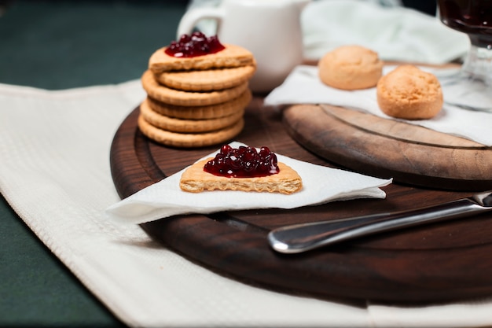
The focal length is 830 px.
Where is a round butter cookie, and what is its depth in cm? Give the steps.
Position in the image: (188, 95)
Edge pixels: (144, 89), (244, 91)
Size in the image = √((244 - 144)² + (91 - 89)²) = 100 px
Real size ≈ 6.2 cm
Distance = focal length × real size / size in the image = 830 × 6.2 / 100 = 51.5 cm
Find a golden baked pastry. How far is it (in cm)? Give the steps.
Position in the image: (240, 183)
Edge pixels: (181, 178), (302, 182)
Size in the image = √((302 - 181)² + (182 - 178)²) = 121 px
Real size ≈ 6.6 cm
Distance = focal length × real size / size in the image = 830 × 6.6 / 121 = 45.3 cm
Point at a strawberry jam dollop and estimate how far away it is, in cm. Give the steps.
Position in the image: (243, 162)
Edge pixels: (205, 164), (277, 162)
Size in the image = √((277 - 205)² + (164 - 162)²) = 72 px
Real size ≈ 4.0 cm
Distance = focal length × real size / size in the image = 830 × 4.0 / 72 = 46.1 cm
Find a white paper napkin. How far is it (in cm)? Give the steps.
Position in the image: (226, 200)
Edge pixels: (106, 210), (389, 179)
Size in the image = √((389 - 106)² + (210 - 179)²) = 285 px
Real size ≈ 15.3 cm
Distance = focal length × real size / size in the image = 830 × 15.3 / 285 = 44.6 cm
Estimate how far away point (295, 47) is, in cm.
62.8
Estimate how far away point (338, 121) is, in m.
0.529
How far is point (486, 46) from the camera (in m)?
0.553
